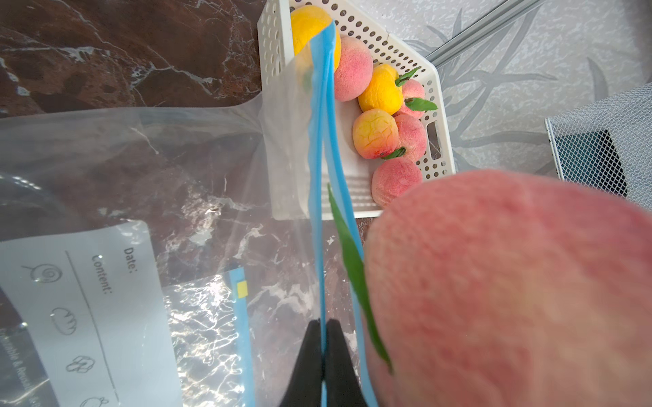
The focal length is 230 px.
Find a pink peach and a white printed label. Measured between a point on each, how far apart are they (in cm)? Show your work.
Pink peach: pixel (397, 175), depth ≈ 33.6 cm
White printed label: pixel (80, 284), depth ≈ 16.0 cm
Offset across the image ≈ 29.2 cm
Depth offset = 33.6 - 16.0 = 17.6 cm
Total distance = √(offset across the image² + depth offset²) = √(29.2² + 17.6²) = 34.1 cm
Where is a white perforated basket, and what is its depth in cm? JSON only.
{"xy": [390, 51], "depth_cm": 37.3}
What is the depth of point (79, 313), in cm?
15.7
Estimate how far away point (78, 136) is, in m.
0.172
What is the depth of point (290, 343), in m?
0.250
